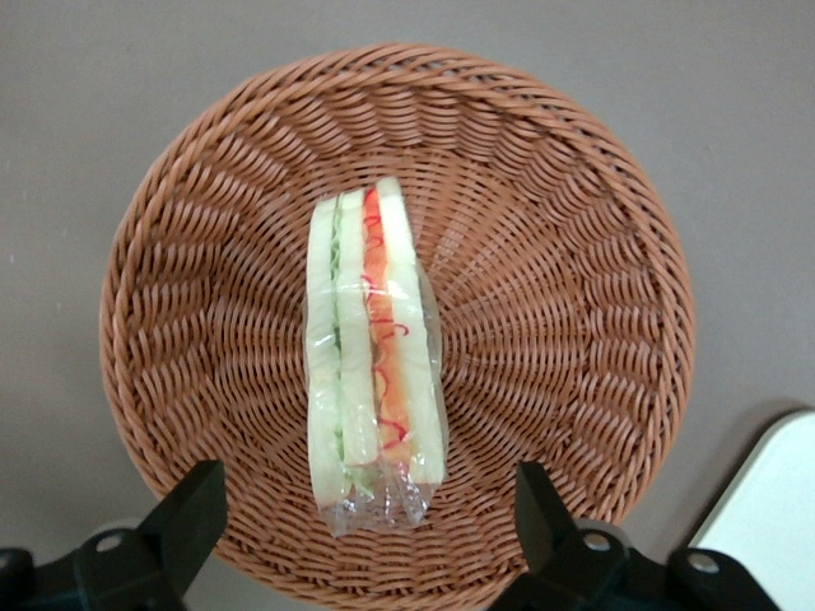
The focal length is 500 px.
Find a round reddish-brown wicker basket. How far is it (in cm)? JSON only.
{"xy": [548, 245], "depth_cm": 27.3}
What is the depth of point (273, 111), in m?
0.224
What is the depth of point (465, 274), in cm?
27.4
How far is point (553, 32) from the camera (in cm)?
26.3
